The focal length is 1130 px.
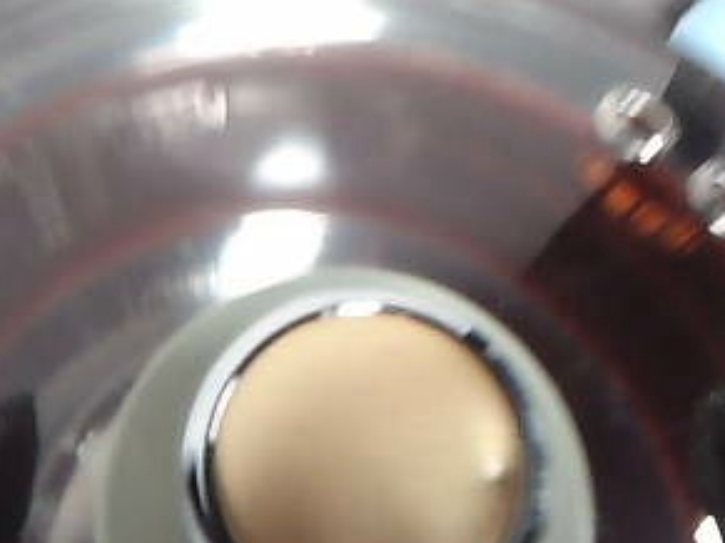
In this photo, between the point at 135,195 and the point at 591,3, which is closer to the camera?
the point at 591,3

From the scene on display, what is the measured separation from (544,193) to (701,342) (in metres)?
0.048

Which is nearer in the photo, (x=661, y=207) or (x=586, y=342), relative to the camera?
(x=661, y=207)

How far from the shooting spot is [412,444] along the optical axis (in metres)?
0.145

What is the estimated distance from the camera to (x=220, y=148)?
0.262 metres

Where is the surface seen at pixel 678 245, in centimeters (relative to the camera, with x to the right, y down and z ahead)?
(6.9, -0.6, 24.5)

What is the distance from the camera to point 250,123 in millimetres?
257

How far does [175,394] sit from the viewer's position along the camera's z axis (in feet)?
0.549

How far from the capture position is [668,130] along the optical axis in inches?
9.16

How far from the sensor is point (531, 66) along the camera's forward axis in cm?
23.7

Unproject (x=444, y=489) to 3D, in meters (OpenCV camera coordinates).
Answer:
(0.010, 0.027, 0.143)

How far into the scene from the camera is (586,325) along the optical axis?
27.9cm

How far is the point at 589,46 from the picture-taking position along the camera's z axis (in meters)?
0.234

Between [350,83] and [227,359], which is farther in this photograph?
[350,83]

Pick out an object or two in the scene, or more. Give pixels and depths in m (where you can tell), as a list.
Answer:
- knob (347, 526): 0.140 m
- glass (681, 158)

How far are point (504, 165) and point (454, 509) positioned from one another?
128mm

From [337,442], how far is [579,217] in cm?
13.0

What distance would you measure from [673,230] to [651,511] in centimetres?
8.3
